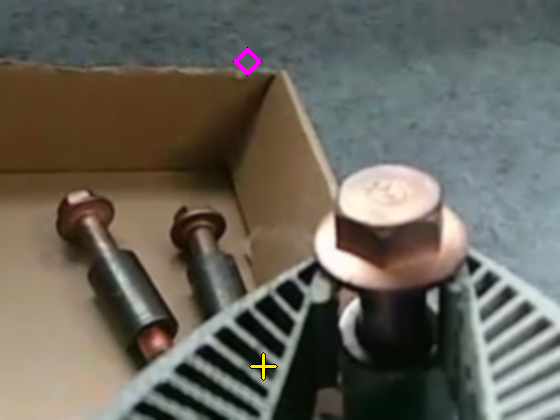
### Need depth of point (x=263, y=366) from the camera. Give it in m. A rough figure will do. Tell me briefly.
Its depth is about 0.11 m.

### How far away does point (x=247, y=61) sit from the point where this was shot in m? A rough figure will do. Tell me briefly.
About 0.45 m from the camera.

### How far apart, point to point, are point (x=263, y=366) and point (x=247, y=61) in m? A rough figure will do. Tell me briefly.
I get 0.35 m.

